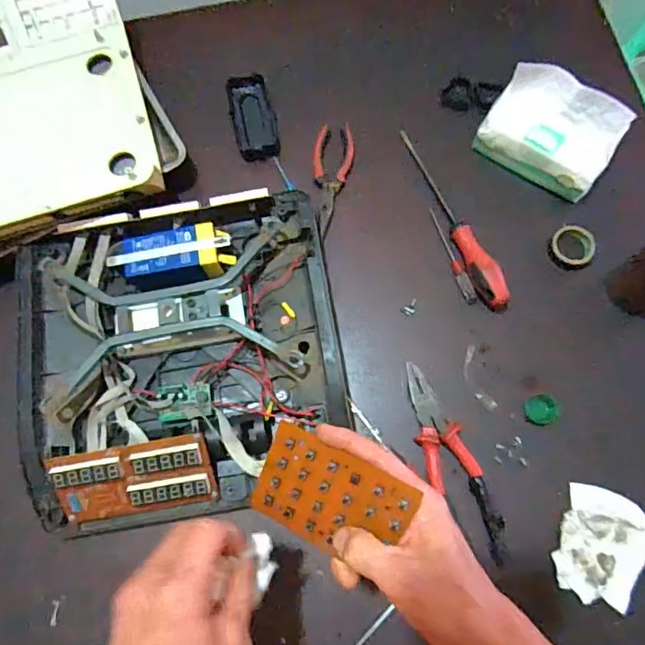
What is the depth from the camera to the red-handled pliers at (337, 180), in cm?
62.8
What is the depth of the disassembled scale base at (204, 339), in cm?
54.0
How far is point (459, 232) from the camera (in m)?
0.589
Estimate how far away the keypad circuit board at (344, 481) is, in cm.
35.6
